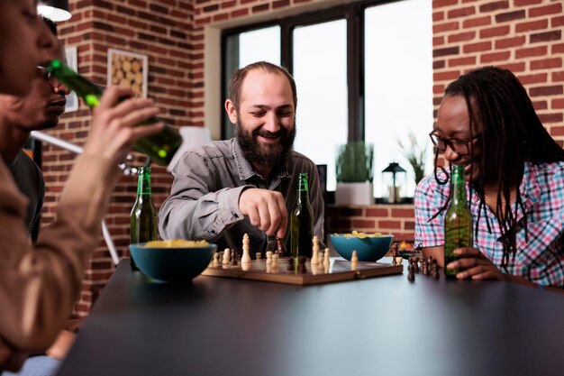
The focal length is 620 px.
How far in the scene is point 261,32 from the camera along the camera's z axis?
16.1 feet

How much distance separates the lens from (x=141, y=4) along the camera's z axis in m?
4.70

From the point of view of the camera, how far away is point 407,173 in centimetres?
398

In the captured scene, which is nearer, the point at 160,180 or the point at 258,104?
the point at 258,104

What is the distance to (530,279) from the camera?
1.58m

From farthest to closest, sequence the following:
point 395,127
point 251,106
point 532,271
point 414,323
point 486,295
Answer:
point 395,127 → point 251,106 → point 532,271 → point 486,295 → point 414,323

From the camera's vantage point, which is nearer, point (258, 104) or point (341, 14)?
point (258, 104)

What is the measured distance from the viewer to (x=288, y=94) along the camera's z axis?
2072 mm

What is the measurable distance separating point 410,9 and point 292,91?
2306 mm

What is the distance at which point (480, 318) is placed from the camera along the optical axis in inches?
35.4

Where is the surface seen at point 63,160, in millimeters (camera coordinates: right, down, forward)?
(-1603, -205, 4527)

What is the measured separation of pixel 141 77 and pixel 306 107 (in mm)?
1266

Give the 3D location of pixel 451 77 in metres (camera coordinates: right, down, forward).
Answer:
(1.01, -0.66, 3.66)

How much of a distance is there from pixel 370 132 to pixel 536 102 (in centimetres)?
122

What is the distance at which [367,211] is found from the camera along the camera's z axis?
4.04 m

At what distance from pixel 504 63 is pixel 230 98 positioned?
196cm

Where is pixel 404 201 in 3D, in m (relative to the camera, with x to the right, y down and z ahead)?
(0.80, 0.09, 3.99)

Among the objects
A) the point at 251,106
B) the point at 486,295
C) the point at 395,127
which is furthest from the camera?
the point at 395,127

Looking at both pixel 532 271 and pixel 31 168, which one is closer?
pixel 532 271

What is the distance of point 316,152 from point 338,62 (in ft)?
2.20

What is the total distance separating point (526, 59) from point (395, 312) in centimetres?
287

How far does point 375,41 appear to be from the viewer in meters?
4.30

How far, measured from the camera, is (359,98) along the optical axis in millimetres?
4340
